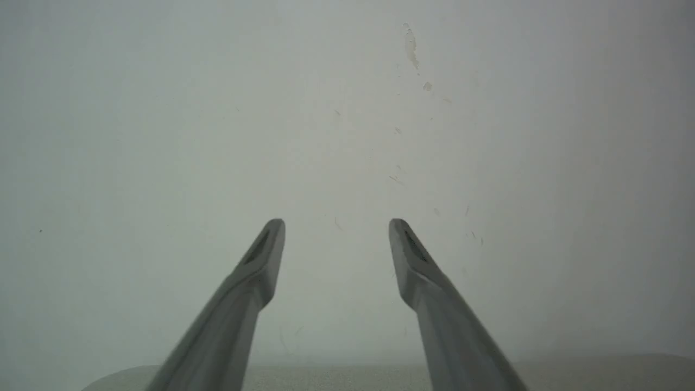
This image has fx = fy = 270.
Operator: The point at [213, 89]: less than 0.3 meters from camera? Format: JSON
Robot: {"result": false}
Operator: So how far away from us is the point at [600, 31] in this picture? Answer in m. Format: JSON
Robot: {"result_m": 0.509}
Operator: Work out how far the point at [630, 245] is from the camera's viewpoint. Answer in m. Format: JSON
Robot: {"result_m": 0.547}
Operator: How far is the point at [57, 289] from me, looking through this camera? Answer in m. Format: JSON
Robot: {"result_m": 0.515}
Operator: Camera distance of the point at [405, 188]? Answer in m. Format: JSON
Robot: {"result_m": 0.528}
